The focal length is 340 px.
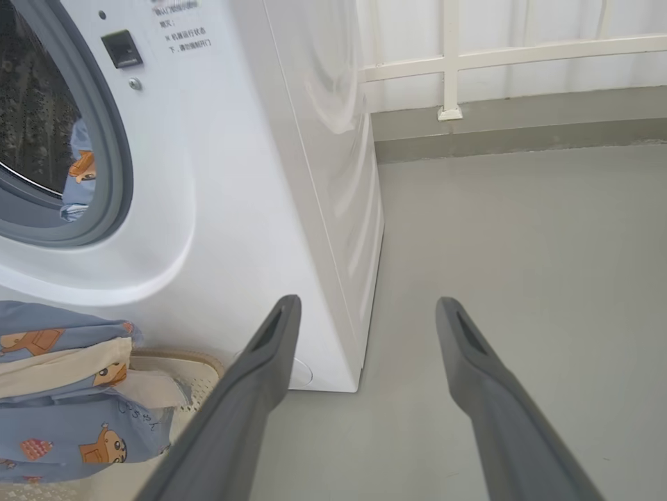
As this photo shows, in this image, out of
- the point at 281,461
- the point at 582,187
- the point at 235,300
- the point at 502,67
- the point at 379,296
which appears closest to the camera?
the point at 235,300

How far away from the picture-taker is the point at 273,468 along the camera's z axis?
41.4cm

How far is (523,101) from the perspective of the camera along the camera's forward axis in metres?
0.92

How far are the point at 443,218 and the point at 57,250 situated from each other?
0.63 metres

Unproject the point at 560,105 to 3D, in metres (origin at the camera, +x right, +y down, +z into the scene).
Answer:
(0.610, -0.390, 0.858)

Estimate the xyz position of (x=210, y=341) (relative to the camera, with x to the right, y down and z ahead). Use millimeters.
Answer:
(-147, 110, 421)

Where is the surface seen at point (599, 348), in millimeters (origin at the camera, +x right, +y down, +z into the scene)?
(352, 131, 420)

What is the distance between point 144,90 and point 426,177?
71.3 centimetres

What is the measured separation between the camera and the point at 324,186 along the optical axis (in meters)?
0.33

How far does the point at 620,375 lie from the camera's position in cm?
38.8

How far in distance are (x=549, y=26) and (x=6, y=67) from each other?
3.484ft

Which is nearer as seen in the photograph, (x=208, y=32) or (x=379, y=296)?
(x=208, y=32)

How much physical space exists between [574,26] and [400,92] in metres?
0.44

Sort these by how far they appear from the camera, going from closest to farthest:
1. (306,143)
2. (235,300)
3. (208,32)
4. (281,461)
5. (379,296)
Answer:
(208,32) → (306,143) → (235,300) → (281,461) → (379,296)

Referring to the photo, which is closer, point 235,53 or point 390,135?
point 235,53

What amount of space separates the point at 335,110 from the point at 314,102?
0.07m

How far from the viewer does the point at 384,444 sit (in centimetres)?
40.1

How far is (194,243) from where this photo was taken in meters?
0.32

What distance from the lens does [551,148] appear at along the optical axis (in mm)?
821

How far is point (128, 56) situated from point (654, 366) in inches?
24.48

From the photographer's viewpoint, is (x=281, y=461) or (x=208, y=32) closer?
(x=208, y=32)

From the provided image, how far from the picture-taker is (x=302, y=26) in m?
0.28

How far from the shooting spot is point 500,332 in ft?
1.56
